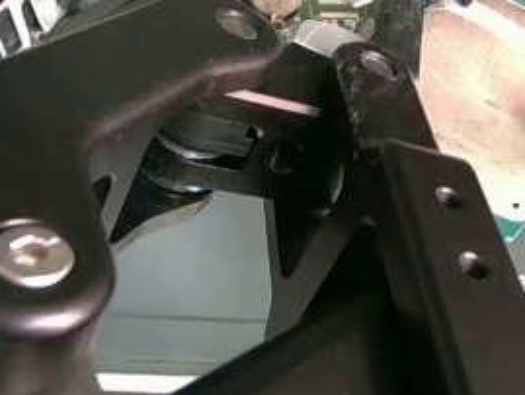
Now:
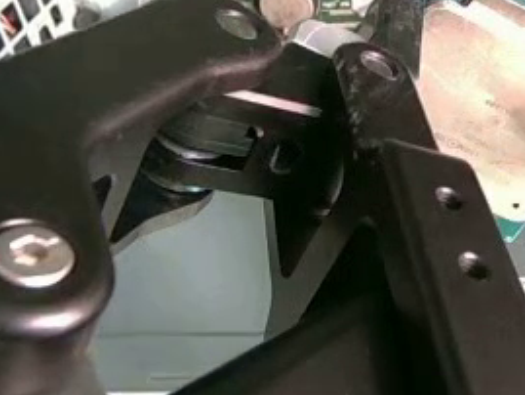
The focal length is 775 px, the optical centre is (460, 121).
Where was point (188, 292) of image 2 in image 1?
[164, 275]
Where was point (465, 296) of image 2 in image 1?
on the gripper
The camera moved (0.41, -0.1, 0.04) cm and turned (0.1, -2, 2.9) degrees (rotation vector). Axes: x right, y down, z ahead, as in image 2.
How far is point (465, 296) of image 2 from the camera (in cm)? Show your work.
In image 1: it moves with the camera, so can't triangulate
Depth ≈ 7.6 cm
